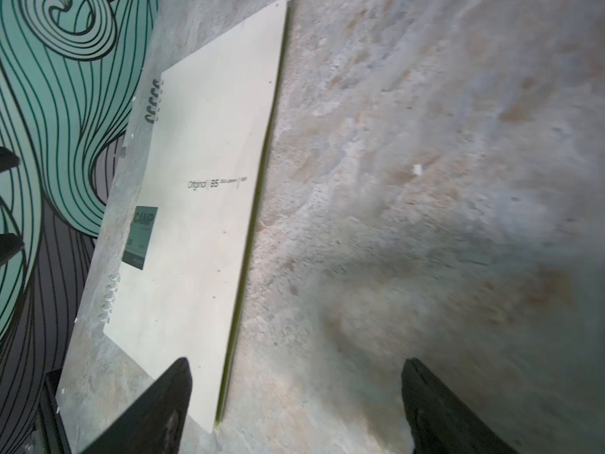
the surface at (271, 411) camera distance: 136 millimeters.
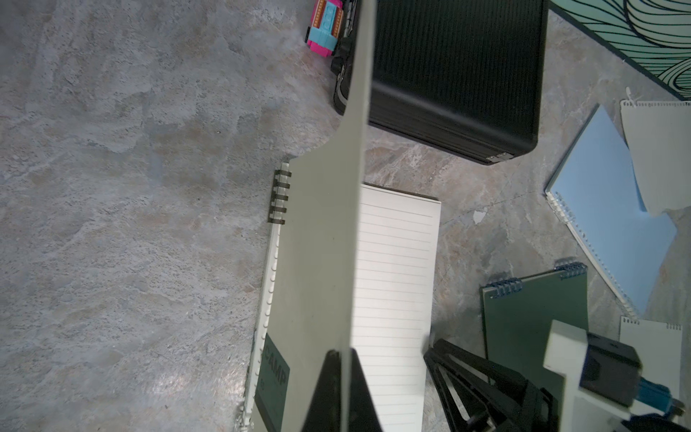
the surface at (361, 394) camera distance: 70 millimeters.
